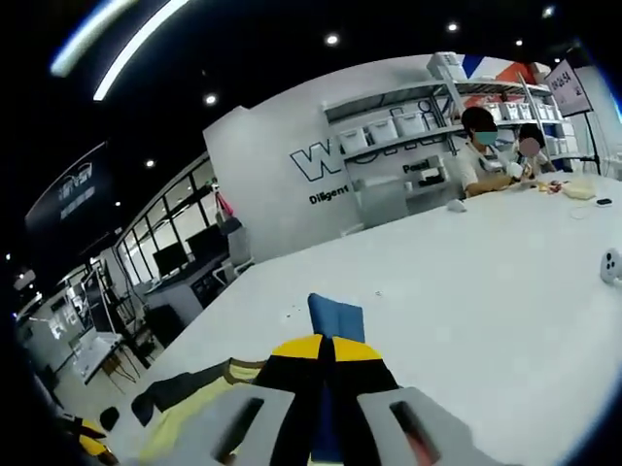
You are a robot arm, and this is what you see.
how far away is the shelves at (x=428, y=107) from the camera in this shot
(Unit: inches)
Depth: 82.8 inches.
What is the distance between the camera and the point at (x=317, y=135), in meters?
Somewhere near 2.438 meters.
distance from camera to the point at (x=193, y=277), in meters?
Looks like 1.930 meters.
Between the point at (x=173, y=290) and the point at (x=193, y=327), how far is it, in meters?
Close to 1.784 meters.
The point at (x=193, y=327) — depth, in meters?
It's 0.604 meters away.
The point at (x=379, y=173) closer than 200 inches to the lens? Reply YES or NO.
YES.
